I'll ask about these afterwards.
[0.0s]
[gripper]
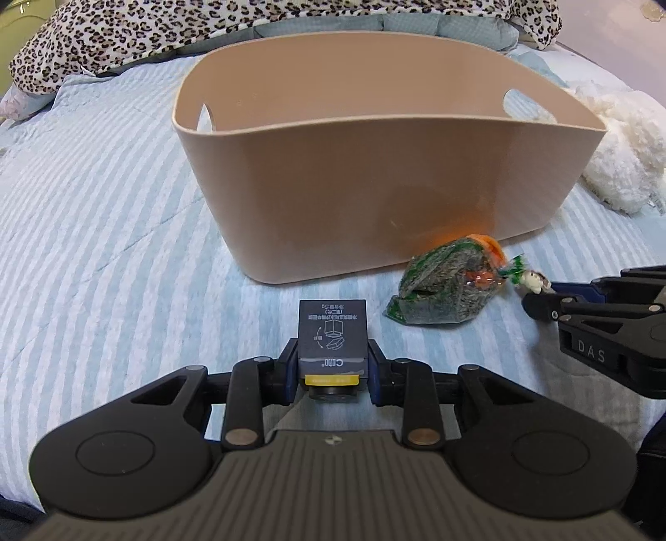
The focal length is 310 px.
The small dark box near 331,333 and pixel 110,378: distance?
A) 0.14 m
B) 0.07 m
A
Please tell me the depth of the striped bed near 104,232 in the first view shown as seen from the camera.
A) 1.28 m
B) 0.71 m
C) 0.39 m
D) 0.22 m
D
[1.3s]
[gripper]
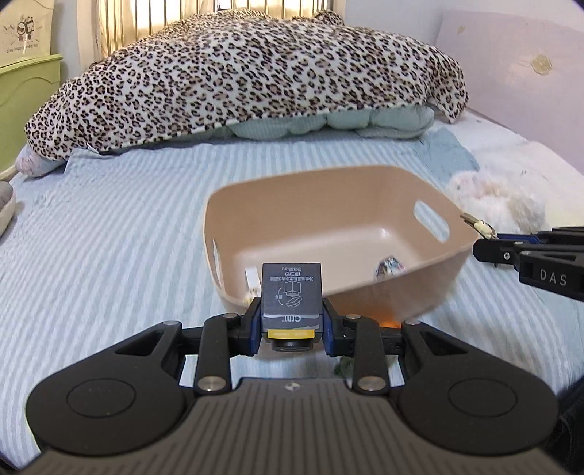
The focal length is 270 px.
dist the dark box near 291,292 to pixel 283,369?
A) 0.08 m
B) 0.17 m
B
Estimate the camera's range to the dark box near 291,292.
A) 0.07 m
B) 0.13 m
B
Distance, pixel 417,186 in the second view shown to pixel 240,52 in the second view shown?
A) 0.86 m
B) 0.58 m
B
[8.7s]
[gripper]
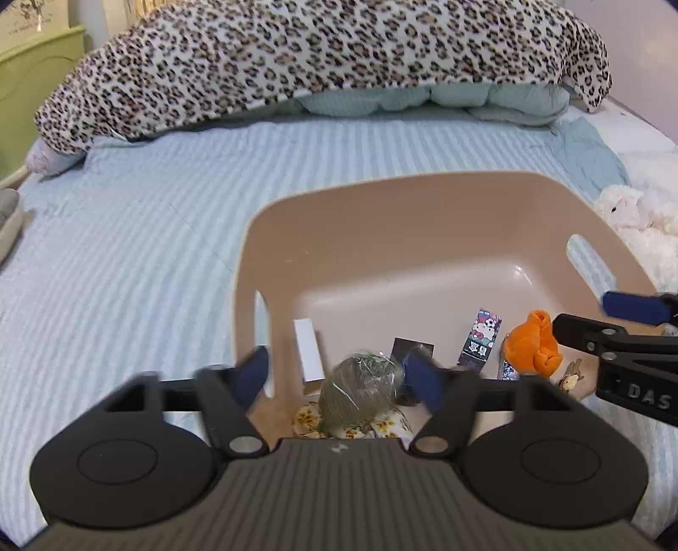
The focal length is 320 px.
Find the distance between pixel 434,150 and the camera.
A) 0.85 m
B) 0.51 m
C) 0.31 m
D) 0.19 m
B
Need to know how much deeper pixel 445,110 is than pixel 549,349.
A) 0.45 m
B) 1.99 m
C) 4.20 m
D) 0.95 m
A
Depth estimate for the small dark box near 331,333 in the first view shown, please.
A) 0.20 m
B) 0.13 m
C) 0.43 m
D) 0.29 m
B
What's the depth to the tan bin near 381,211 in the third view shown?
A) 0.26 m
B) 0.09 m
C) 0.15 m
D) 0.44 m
A
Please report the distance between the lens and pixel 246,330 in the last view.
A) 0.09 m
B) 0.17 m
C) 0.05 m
B
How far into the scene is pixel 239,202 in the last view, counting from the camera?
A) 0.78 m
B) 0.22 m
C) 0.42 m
C
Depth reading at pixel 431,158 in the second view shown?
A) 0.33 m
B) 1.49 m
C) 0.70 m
C
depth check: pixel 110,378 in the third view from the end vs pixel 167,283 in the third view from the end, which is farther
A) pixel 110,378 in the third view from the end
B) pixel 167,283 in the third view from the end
B
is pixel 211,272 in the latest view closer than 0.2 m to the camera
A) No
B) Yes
A
